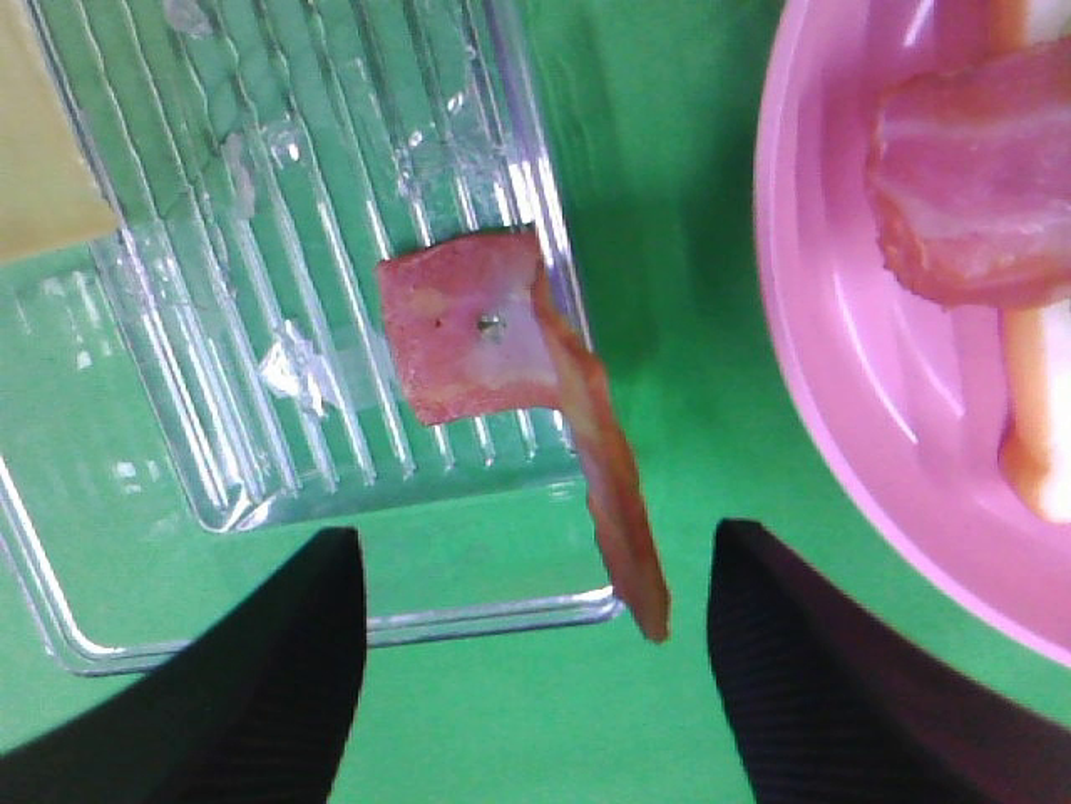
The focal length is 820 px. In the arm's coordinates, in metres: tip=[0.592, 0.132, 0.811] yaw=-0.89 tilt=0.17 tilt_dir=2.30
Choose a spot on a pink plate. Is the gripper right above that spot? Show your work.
Pink plate: pixel (894, 377)
Where the gripper would land: (584, 378)
Gap right in the picture ≈ 0.064 m
Gap up in the picture ≈ 0.011 m
Picture right, in the arm's axes = (cos(yaw), sin(yaw)) = (cos(-0.89), sin(-0.89)) = (0.629, -0.777)
Picture up, in the arm's axes = (-sin(yaw), cos(yaw)) = (0.777, 0.629)
Move = gap right · picture right + gap up · picture up = 0.064 · (0.629, -0.777) + 0.011 · (0.777, 0.629) = (0.049, -0.043) m
New position = tip + move = (0.592, 0.132) + (0.049, -0.043) = (0.641, 0.089) m
Length of the move = √(0.049² + (-0.043)²) = 0.065 m
Lined up (within 0.02 m)? 0.065 ≥ 0.02, so no
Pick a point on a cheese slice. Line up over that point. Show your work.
Cheese slice: pixel (54, 208)
Where the gripper would land: (584, 378)
Gap right in the picture ≈ -0.122 m
Gap up in the picture ≈ 0.035 m
Picture right, in the arm's axes = (cos(yaw), sin(yaw)) = (cos(-0.89), sin(-0.89)) = (0.629, -0.777)
Picture up, in the arm's axes = (-sin(yaw), cos(yaw)) = (0.777, 0.629)
Move = gap right · picture right + gap up · picture up = -0.122 · (0.629, -0.777) + 0.035 · (0.777, 0.629) = (-0.050, 0.117) m
New position = tip + move = (0.592, 0.132) + (-0.050, 0.117) = (0.542, 0.249) m
Length of the move = √((-0.050)² + 0.117²) = 0.127 m
Already lined up (within 0.02 m)? 0.127 ≥ 0.02, so no
